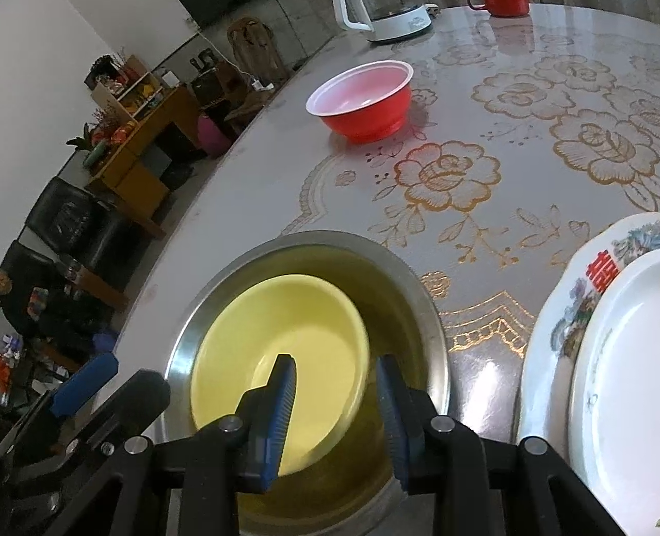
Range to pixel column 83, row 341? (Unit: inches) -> I'd say 66.2 inches.
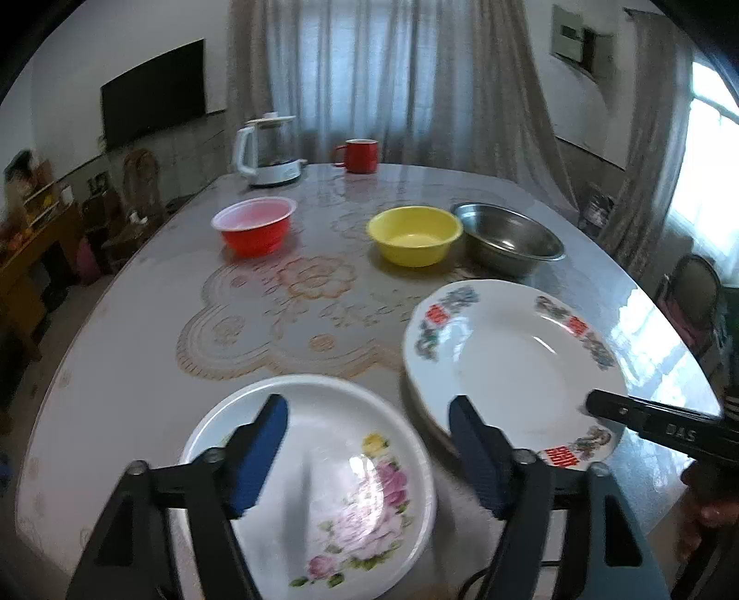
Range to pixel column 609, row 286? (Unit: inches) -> I'd say 14.3 inches.
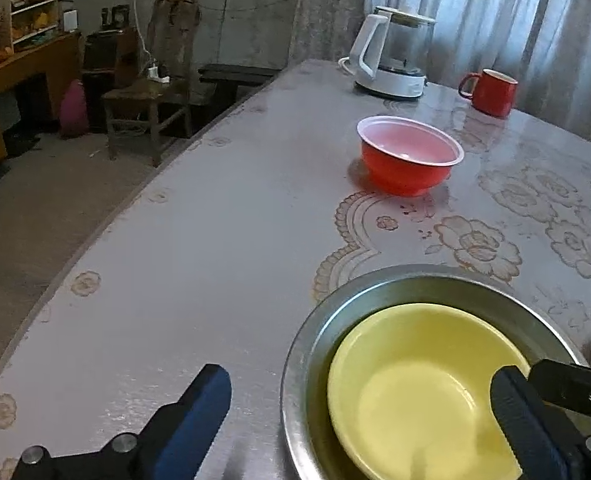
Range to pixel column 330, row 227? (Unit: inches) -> I'd say 12.2 inches.
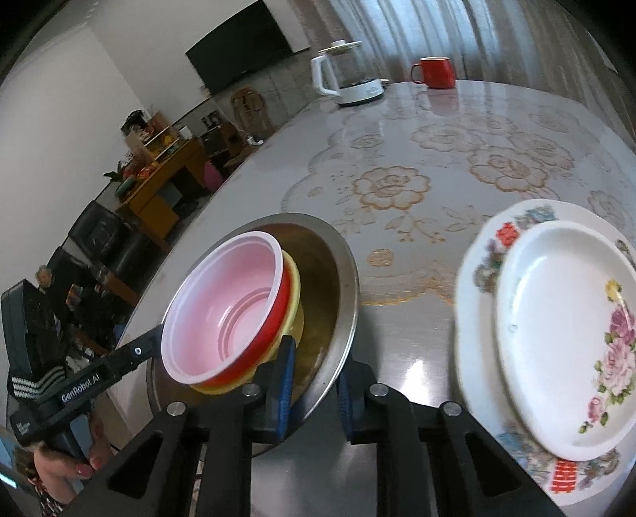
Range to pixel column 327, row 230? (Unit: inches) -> I'd say 5.5 inches.
